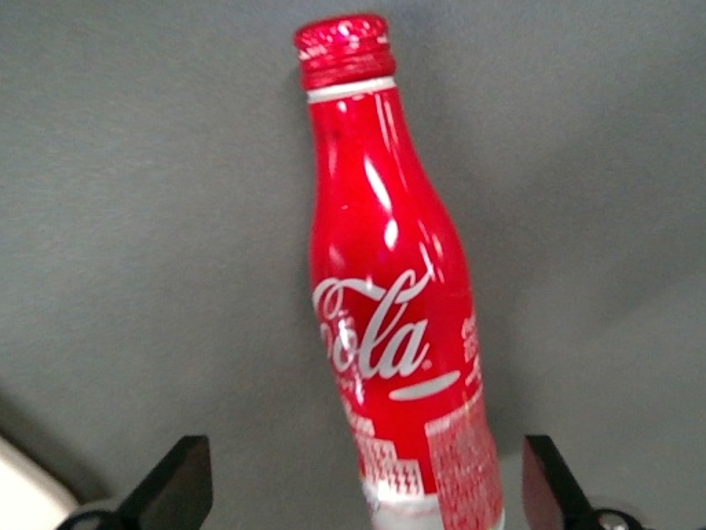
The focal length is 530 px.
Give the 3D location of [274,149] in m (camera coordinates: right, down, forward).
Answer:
(-0.027, -0.040, 0.185)

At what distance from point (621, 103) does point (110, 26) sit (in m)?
0.173

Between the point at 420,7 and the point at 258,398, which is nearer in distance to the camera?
the point at 420,7

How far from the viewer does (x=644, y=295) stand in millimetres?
201

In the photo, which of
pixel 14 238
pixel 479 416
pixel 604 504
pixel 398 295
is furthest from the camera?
pixel 604 504

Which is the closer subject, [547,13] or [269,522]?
[547,13]

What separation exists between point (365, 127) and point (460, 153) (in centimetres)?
5.3

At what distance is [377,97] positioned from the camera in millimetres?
145

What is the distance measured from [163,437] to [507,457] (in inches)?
5.60

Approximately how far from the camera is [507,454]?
222mm

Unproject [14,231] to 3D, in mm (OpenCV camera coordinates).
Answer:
(-118, -12, 193)

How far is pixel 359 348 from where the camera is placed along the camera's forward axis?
156 millimetres

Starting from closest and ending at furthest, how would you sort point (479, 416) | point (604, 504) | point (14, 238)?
1. point (479, 416)
2. point (14, 238)
3. point (604, 504)

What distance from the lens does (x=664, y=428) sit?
219 mm

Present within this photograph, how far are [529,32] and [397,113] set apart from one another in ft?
0.207

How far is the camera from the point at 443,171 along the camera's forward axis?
18.7 cm

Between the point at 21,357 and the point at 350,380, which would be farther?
the point at 21,357

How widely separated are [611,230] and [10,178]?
0.704 feet

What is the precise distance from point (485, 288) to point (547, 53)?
0.087 metres

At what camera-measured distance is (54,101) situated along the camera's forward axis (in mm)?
180

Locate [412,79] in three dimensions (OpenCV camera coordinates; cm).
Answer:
(2.0, -6.3, 17.8)

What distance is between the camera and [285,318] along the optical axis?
20.3 centimetres

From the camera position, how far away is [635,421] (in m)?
0.218
